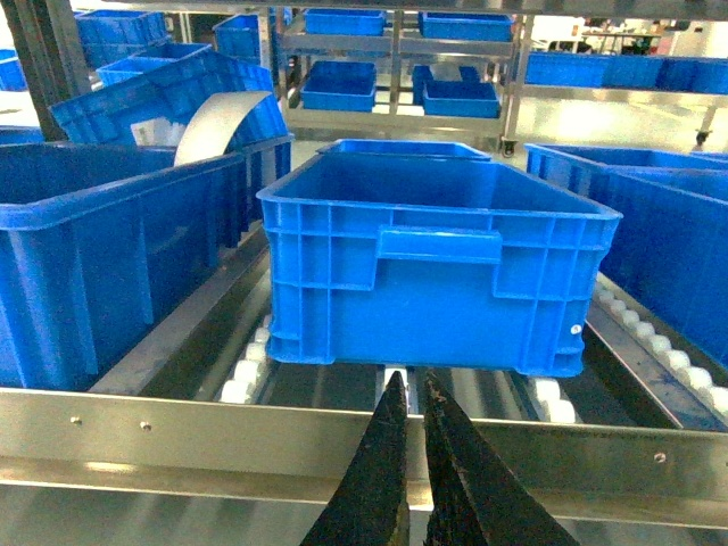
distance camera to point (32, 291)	334 mm
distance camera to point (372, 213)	377 mm
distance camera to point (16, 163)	686 mm
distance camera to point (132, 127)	788 mm
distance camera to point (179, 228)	546 mm
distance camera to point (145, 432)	362 mm
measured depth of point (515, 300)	410 mm
